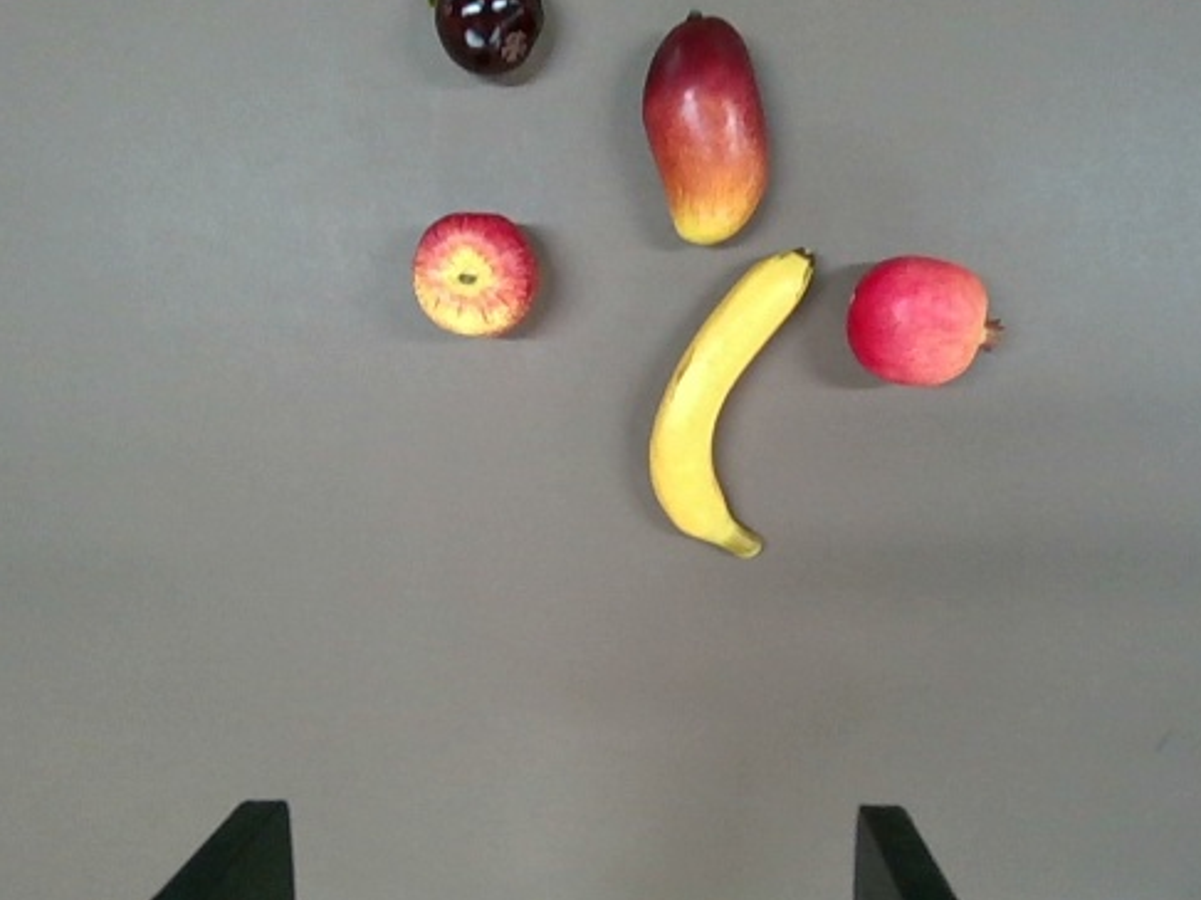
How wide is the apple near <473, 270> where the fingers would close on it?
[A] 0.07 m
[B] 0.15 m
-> A
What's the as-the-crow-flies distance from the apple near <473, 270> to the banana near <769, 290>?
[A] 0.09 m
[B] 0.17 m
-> B
